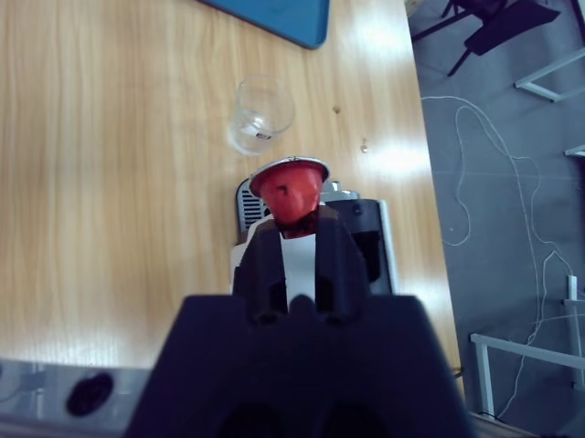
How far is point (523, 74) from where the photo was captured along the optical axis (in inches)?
91.80

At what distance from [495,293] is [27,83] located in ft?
7.513

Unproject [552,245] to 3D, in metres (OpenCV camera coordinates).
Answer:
(2.095, 0.118, 2.214)

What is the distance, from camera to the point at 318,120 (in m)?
0.450

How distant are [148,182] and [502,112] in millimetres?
2653

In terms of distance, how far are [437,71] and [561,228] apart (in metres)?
1.786

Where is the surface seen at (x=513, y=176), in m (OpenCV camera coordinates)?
(1.631, -0.424, 2.061)

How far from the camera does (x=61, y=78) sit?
0.996ft

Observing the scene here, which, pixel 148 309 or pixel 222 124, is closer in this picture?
pixel 148 309

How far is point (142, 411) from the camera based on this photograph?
0.041 meters

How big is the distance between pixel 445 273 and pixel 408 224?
13.1 cm

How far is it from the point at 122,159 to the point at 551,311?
291.4 cm

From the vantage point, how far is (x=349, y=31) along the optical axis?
0.500 metres

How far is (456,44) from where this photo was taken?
1952 mm

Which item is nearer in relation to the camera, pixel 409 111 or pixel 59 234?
pixel 59 234

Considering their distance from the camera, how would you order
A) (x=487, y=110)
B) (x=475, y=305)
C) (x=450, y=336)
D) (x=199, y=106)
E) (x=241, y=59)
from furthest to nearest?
1. (x=487, y=110)
2. (x=475, y=305)
3. (x=450, y=336)
4. (x=241, y=59)
5. (x=199, y=106)

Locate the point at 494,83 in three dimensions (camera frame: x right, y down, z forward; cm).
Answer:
(152.6, -117.0, 210.6)

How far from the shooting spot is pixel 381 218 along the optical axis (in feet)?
0.674

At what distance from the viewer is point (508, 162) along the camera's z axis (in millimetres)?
2056

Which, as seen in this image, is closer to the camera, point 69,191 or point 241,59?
point 69,191

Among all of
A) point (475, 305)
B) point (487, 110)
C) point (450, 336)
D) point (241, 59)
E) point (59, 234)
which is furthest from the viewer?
point (487, 110)

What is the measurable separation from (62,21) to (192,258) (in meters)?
0.325

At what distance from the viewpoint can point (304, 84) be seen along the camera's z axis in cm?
44.6
